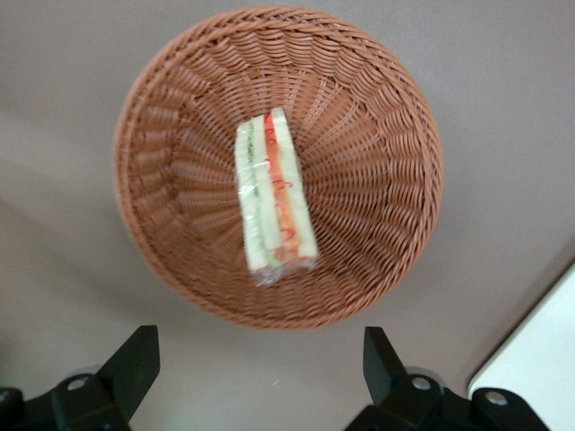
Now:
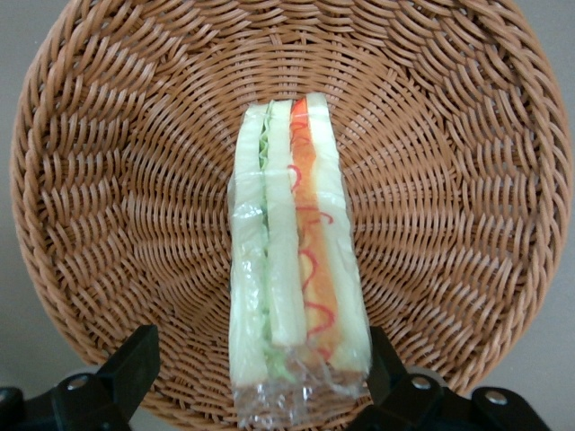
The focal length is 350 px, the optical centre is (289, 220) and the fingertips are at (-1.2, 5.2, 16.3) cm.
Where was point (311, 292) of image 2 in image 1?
[283, 223]
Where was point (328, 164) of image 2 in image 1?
[287, 154]
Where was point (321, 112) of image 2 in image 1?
[281, 121]
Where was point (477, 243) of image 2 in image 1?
[400, 179]
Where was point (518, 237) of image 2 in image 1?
[417, 171]
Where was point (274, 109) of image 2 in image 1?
[254, 124]
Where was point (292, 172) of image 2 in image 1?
[267, 163]
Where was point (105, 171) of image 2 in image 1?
[163, 181]
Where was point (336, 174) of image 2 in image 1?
[292, 158]
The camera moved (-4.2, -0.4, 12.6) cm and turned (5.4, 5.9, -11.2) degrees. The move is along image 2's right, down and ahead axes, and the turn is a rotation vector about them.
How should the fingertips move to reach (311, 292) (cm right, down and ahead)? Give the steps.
In image 1: (283, 223)
Lens distortion: small
Without the rotation = (283, 223) rotated by (-5.4, -5.9, 11.2) degrees = (243, 251)
Disparity in x = 243 - 311 = -68 px
Pixels from centre = 243 - 289 = -46 px
Depth = (focal length * move right - pixels from centre * move ahead) / disparity = (350 * (-4.2) - (-46) * 12.6) / (-68) = (-1470 - (-579.6)) / (-68) = -890.4 / (-68) = 13.1 cm
Right of the camera = (x - centre x) * depth / focal length = (311 - 289) * 13.1 / 350 = 0.8 cm
Down from the camera = (y - centre y) * depth / focal length = (292 - 220) * 13.1 / 350 = 2.7 cm
Offset = (right, down, depth) - fingertips = (0.8, 2.7, 13.1) - (-1.2, 5.2, 16.3) = (2.0, -2.5, -3.2) cm
Between the fingers? no
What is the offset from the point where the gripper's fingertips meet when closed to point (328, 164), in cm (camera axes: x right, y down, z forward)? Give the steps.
In image 1: (287, 154)
Lens distortion: small
Without the rotation = (287, 154) rotated by (-5.4, -5.9, 11.2) degrees = (261, 185)
Disparity in x = 261 - 328 = -67 px
Pixels from centre = 261 - 289 = -28 px
Depth = (focal length * move right - pixels from centre * move ahead) / disparity = (350 * (-4.2) - (-28) * 12.6) / (-67) = (-1470 - (-352.8)) / (-67) = -1117.2 / (-67) = 16.7 cm
Right of the camera = (x - centre x) * depth / focal length = (328 - 289) * 16.7 / 350 = 1.9 cm
Down from the camera = (y - centre y) * depth / focal length = (164 - 220) * 16.7 / 350 = -2.7 cm
Offset = (right, down, depth) - fingertips = (1.9, -2.7, 16.7) - (-1.2, 5.2, 16.3) = (3.1, -7.9, 0.4) cm
Between the fingers? no
